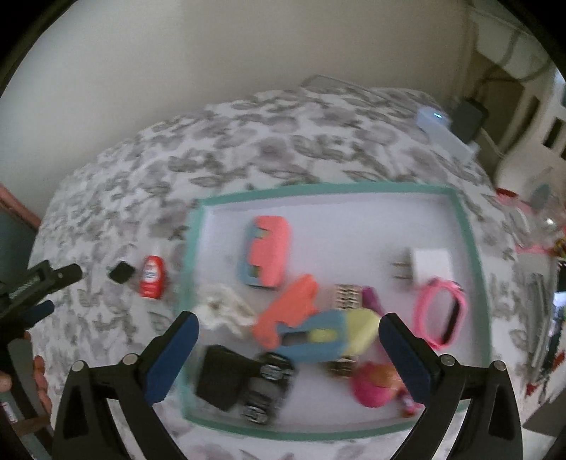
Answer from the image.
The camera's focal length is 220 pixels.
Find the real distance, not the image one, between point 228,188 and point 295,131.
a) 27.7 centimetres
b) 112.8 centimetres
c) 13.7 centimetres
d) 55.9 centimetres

c)

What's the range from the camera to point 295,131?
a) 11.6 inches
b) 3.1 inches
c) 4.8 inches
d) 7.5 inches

a)

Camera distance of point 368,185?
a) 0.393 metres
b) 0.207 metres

b)

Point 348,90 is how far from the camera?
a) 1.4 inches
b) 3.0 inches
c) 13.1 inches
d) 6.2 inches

c)

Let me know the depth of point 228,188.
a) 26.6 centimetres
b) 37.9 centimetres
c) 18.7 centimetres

a)

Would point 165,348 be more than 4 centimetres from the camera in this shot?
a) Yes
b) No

a)

